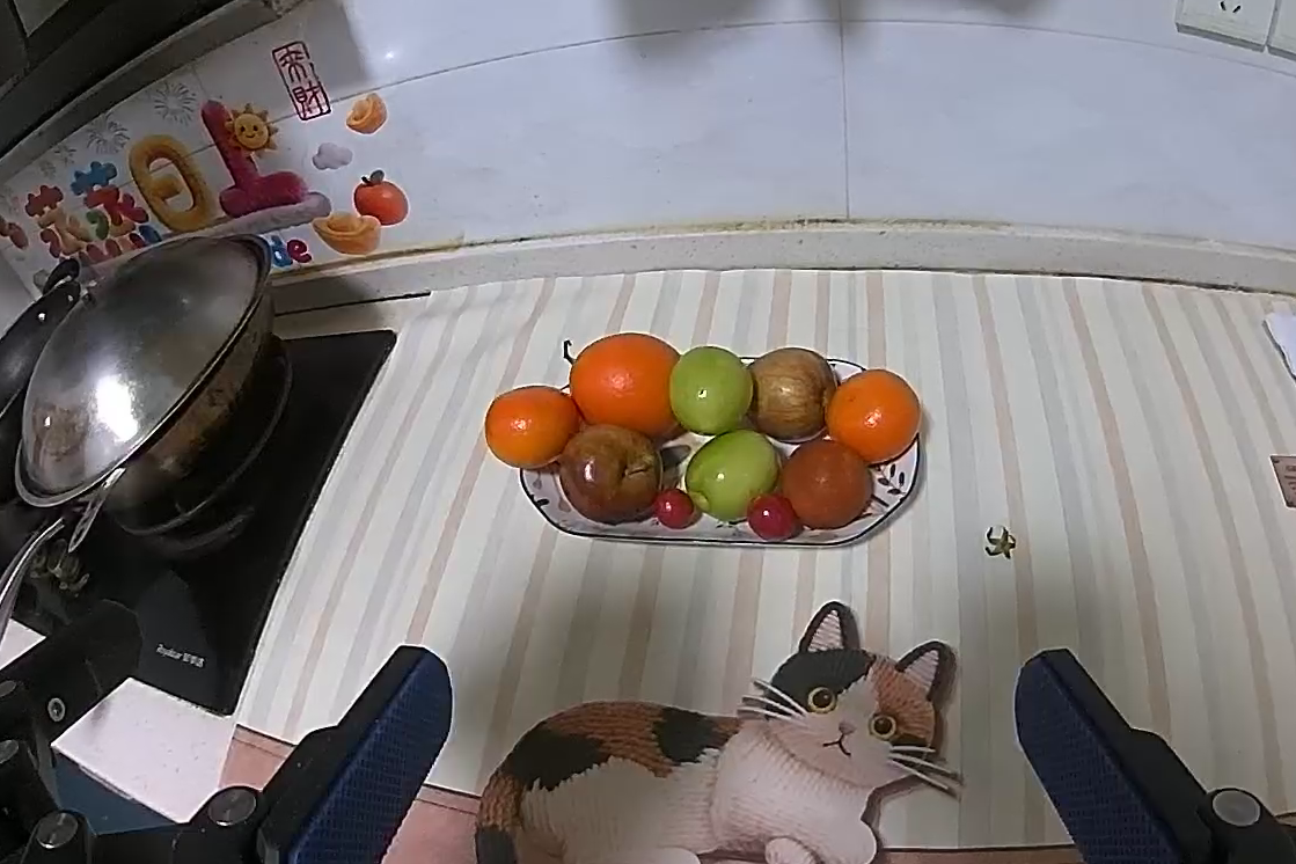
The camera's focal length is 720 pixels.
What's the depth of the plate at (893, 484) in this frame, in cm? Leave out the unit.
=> 46.2
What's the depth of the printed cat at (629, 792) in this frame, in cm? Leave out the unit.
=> 37.7
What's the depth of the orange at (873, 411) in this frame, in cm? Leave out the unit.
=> 45.0
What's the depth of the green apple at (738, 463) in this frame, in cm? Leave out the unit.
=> 44.4
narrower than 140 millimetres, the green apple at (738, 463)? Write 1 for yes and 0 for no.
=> 1
